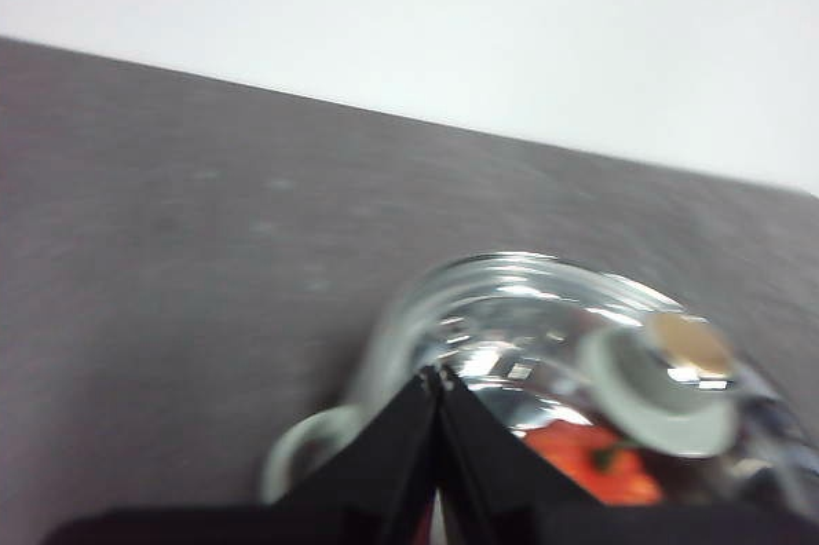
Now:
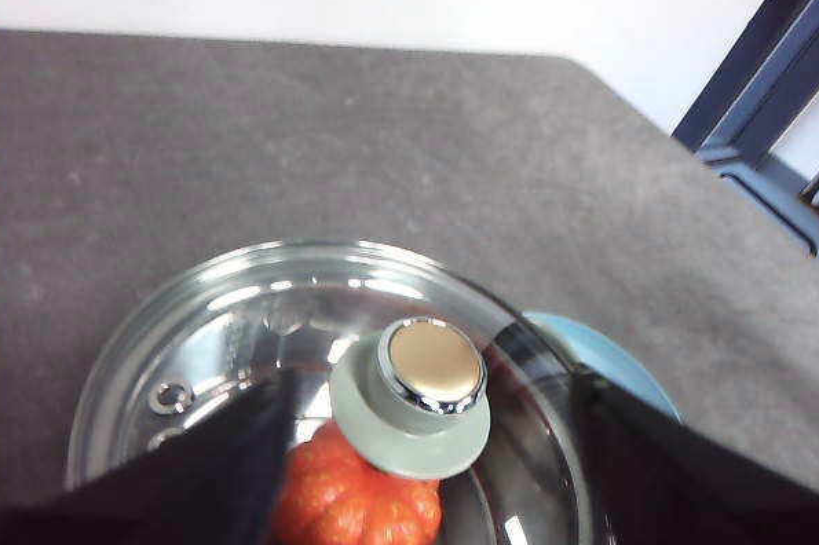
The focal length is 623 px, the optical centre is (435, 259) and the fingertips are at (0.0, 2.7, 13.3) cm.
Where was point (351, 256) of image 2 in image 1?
[600, 287]
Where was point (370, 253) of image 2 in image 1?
[617, 288]
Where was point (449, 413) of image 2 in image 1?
[699, 389]
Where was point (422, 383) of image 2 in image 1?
[682, 356]
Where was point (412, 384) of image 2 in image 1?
[672, 355]
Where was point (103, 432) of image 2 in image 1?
[398, 352]
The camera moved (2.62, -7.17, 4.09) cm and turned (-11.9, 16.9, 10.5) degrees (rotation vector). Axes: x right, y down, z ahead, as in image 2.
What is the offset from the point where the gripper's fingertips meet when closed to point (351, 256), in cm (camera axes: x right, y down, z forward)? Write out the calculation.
In image 1: (600, 287)
Lens distortion: small
Corrected for the turn = (600, 287) rotated by (11.9, -16.9, -10.5) degrees = (404, 144)
Disparity in y = 144 - 256 = -112 px
Pixels from centre = 144 - 259 = -115 px
Depth = (focal length * move down - pixels from centre * move ahead) / disparity = (623 * (-7.17) - (-115) * 4.09) / (-112) = (-4466.91 - (-470.35)) / (-112) = -3996.56 / (-112) = 35.7 cm
Right of the camera = (x - centre x) * depth / focal length = (351 - 435) * 35.7 / 623 = -4.8 cm
Down from the camera = (y - centre y) * depth / focal length = (256 - 259) * 35.7 / 623 = -0.2 cm
Offset = (right, down, depth) - fingertips = (-4.8, -0.2, 35.7) - (0.0, 2.7, 13.3) = (-4.8, -2.9, 22.4) cm
Would the fingertips close on that exact spot? no
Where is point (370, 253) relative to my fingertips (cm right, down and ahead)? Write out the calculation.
In image 1: (617, 288)
Lens distortion: small
Corrected for the turn = (617, 288) rotated by (11.9, -16.9, -10.5) degrees = (420, 143)
Disparity in y = 143 - 253 = -110 px
Pixels from centre = 143 - 259 = -116 px
Depth = (focal length * move down - pixels from centre * move ahead) / disparity = (623 * (-7.17) - (-116) * 4.09) / (-110) = (-4466.91 - (-474.44)) / (-110) = -3992.47 / (-110) = 36.3 cm
Right of the camera = (x - centre x) * depth / focal length = (370 - 435) * 36.3 / 623 = -3.8 cm
Down from the camera = (y - centre y) * depth / focal length = (253 - 259) * 36.3 / 623 = -0.3 cm
Offset = (right, down, depth) - fingertips = (-3.8, -0.3, 36.3) - (0.0, 2.7, 13.3) = (-3.8, -3.0, 23.0) cm
Would the fingertips close on that exact spot? no
